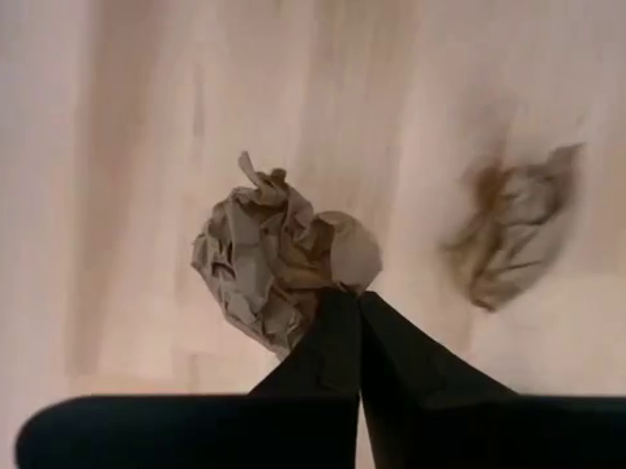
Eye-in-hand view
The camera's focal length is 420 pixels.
I need the actual distance from the point at (150, 120) to the point at (521, 151), not the on-screen one. Report lengths in metres. Return JSON. Answer: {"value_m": 0.162}
Could you estimate how far the point at (489, 63) is from the camera? Report lengths in metres. Return JSON. Answer: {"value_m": 0.181}
Need depth of the point at (605, 87) from the camera. Report lengths in metres. Return JSON. Answer: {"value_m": 0.181}
For the log: distance between the point at (605, 87) and the point at (234, 59)? Report lengths in metres. Return JSON. Answer: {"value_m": 0.163}
Quick one: depth of the point at (521, 151)? Report lengths in metres. Return JSON. Answer: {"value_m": 0.184}
